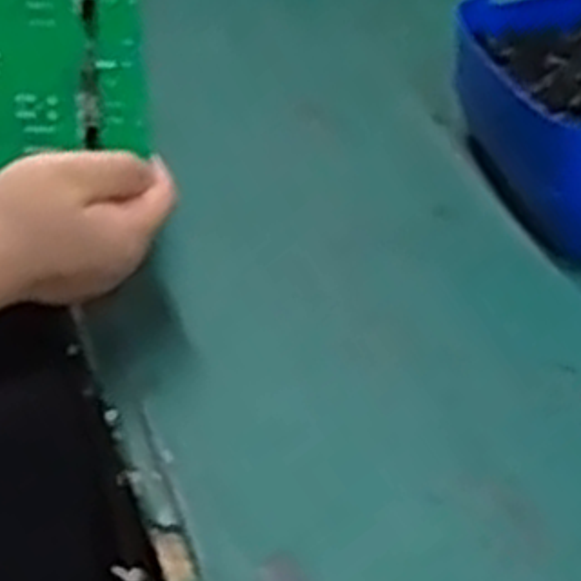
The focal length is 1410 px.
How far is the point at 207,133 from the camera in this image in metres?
0.855

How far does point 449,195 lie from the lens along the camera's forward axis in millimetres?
795

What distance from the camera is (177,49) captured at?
0.951 metres

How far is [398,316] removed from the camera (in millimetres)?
720

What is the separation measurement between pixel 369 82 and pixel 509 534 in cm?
39.5

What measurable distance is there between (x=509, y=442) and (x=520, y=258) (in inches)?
5.36

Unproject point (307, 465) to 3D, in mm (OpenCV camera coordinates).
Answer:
(8, 79, 635)

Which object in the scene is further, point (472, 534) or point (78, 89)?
point (78, 89)

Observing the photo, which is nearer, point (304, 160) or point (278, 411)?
point (278, 411)

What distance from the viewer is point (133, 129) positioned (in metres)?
0.730

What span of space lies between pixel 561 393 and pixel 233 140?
0.913 feet

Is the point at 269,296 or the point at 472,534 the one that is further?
the point at 269,296

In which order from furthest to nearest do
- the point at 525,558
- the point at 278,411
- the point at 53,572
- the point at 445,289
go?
the point at 53,572 → the point at 445,289 → the point at 278,411 → the point at 525,558

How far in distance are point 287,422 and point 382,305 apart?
100mm

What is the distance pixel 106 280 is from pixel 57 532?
19.1 centimetres

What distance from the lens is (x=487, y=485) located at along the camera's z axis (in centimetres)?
62.1

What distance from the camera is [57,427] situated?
78.8 centimetres

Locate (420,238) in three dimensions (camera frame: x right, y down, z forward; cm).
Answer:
(7.0, -2.8, 76.7)

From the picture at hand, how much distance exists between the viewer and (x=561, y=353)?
0.692 metres

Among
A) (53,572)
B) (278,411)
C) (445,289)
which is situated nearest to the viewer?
(278,411)

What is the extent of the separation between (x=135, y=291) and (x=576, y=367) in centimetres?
22.8

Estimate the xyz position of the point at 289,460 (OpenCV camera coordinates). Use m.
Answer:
(0.000, 0.077, 0.638)

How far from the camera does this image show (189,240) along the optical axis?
76.4 cm
